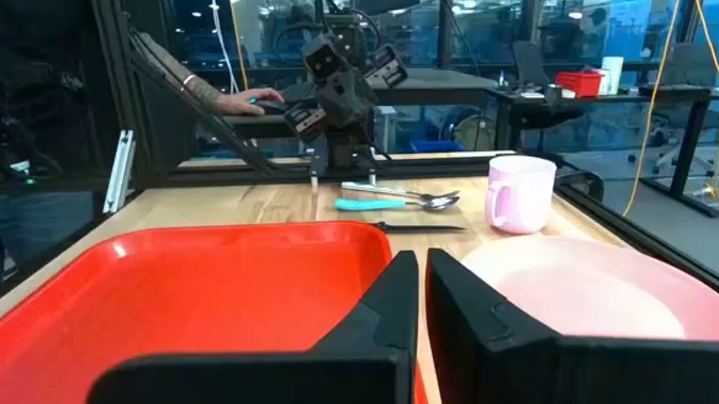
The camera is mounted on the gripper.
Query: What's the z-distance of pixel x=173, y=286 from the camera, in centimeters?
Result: 43.4 centimeters, roughly.
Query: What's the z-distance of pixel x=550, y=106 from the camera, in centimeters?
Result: 218.7 centimeters from the camera.
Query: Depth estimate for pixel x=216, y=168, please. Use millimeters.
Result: 779 millimeters.
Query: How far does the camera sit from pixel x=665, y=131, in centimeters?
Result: Roughly 312.7 centimeters.
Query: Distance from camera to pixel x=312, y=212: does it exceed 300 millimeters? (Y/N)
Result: Y
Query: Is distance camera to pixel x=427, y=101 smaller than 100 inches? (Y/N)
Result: Y
